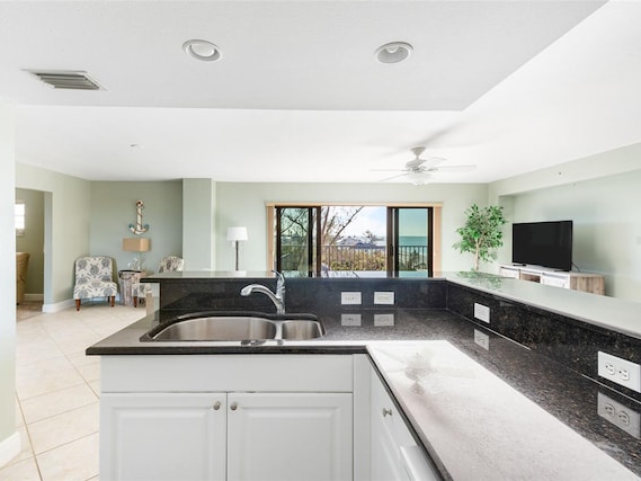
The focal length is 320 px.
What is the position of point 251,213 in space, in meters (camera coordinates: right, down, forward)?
(-1.34, -0.53, 6.17)

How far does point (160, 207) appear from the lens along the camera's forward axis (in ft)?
20.2

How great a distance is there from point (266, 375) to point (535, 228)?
5.22 m

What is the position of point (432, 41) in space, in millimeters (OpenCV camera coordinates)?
(449, -803, 1282)

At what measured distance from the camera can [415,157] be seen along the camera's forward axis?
4118 millimetres

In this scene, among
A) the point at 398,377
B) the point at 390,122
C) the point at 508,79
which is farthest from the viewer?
the point at 390,122

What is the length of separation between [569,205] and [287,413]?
5379mm

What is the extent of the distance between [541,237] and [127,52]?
217 inches

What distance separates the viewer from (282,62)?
4.71 feet

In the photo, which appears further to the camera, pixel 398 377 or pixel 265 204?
pixel 265 204

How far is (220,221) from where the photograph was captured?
6.15 m

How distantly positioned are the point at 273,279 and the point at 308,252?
4512 mm

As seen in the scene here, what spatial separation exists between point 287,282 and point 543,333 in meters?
1.25

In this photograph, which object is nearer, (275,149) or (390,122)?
(390,122)

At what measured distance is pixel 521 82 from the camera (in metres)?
2.13

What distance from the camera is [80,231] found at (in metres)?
5.87

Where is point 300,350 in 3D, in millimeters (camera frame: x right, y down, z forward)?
(-80, 434, 1242)

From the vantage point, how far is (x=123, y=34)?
1.23 meters

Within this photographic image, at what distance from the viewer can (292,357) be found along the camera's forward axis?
125 cm

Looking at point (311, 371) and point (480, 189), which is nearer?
point (311, 371)

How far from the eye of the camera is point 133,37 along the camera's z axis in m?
1.25

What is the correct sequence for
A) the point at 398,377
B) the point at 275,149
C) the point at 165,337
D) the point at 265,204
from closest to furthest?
the point at 398,377, the point at 165,337, the point at 275,149, the point at 265,204

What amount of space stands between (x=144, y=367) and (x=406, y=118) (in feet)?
8.73
